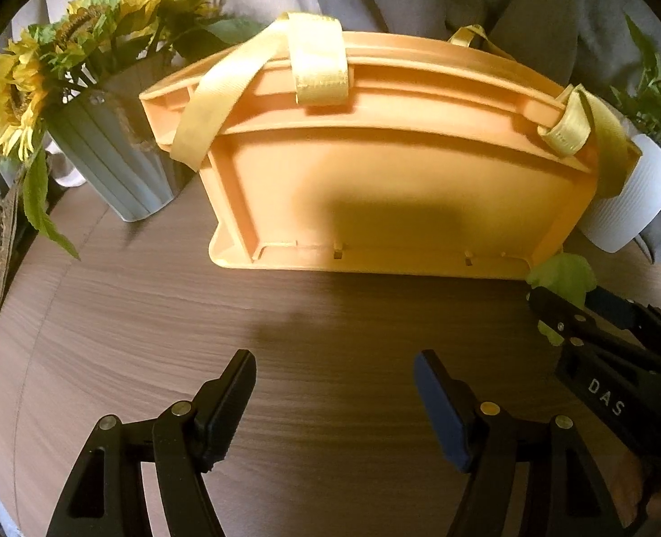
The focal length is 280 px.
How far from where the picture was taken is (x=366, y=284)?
18.8cm

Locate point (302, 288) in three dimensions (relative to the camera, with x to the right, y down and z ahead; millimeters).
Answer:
(-19, 13, 190)

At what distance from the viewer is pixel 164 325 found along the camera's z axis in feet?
0.579

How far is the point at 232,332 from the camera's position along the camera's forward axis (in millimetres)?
172

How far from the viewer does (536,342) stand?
0.153m

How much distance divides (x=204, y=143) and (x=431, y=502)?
21.6cm

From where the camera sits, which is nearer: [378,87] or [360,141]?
[378,87]

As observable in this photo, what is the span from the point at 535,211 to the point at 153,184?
12.94 inches

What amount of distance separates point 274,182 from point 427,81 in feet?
0.311

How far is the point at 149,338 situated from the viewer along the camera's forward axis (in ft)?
0.557

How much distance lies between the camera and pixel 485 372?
14.5 cm

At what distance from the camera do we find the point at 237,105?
9.8 cm

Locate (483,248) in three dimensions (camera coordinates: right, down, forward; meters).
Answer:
(0.107, -0.015, 0.173)

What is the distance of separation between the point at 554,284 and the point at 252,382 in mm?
176

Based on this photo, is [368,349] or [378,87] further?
[368,349]

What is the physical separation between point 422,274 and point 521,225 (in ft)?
0.255

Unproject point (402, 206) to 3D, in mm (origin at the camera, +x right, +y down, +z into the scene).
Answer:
(41, -36, 152)

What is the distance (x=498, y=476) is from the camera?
1.67 inches

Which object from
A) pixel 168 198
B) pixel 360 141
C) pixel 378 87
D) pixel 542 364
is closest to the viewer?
pixel 378 87

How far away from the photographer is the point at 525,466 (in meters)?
0.104

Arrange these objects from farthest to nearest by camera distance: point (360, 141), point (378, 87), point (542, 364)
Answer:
point (542, 364), point (360, 141), point (378, 87)

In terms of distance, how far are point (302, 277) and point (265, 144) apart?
0.099m

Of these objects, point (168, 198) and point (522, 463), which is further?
point (168, 198)
